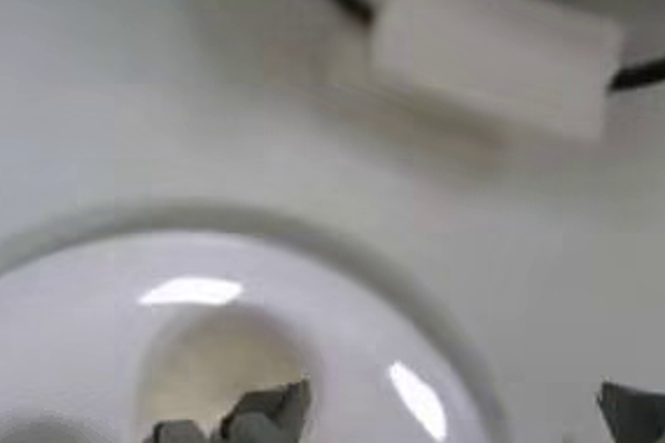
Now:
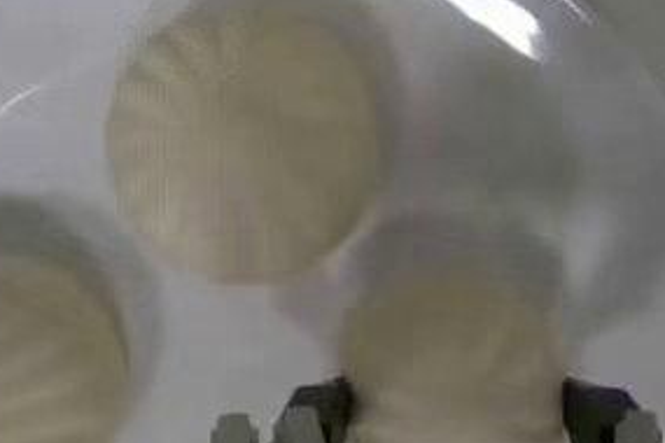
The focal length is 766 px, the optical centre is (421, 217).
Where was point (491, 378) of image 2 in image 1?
out of view
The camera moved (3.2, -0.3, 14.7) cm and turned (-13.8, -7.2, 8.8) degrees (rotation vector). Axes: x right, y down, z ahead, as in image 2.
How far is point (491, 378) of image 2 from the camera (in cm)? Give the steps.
In image 1: out of view, so can't triangulate
Depth by eye ~ 22.7 cm
